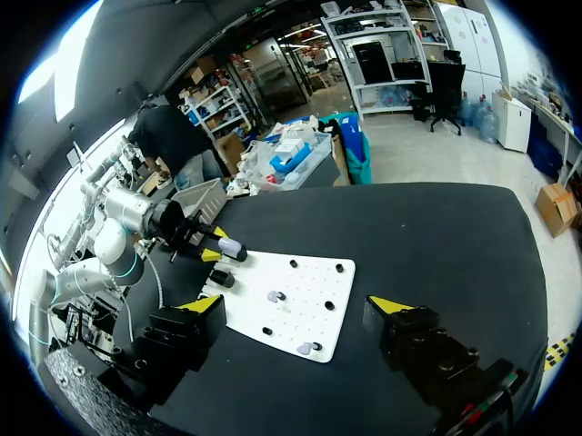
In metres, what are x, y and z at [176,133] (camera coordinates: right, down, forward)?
(-0.759, -0.606, 0.954)

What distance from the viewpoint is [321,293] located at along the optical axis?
0.884ft

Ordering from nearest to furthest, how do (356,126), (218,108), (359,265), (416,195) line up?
1. (359,265)
2. (416,195)
3. (356,126)
4. (218,108)

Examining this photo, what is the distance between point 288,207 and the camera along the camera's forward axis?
17.74 inches

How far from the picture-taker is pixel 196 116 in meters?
3.241

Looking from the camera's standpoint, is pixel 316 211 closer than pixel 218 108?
Yes

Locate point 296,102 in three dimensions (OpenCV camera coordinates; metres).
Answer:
(0.050, -3.356, 4.315)

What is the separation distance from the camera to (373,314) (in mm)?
87

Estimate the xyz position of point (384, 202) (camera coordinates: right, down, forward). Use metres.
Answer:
(0.174, -0.051, 0.344)

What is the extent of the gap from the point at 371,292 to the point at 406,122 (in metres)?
2.800

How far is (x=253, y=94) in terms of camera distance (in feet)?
9.330

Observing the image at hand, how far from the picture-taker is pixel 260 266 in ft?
1.155

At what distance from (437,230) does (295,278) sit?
25.5 centimetres

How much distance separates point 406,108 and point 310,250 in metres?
2.928

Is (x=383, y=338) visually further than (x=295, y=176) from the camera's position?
No

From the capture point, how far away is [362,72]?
6.182 ft

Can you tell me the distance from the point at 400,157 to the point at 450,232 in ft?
5.682

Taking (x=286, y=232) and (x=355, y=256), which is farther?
(x=286, y=232)

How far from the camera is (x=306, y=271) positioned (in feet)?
1.005

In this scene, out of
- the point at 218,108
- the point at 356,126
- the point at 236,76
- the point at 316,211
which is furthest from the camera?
the point at 218,108

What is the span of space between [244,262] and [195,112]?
4.284 metres

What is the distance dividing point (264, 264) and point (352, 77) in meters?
3.078

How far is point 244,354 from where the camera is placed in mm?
250
